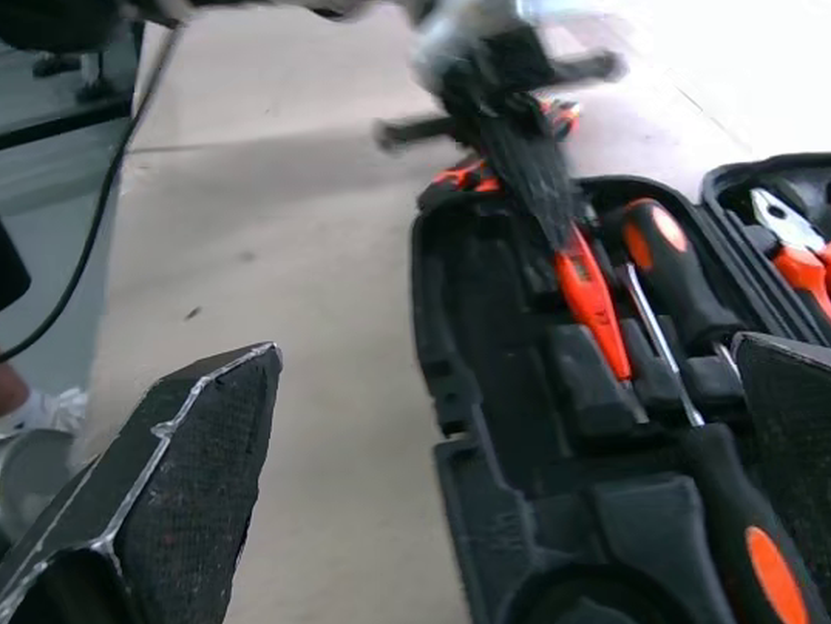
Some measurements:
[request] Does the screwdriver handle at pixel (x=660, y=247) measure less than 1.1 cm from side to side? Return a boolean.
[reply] False
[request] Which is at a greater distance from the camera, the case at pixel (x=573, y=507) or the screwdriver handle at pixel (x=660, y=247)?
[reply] screwdriver handle
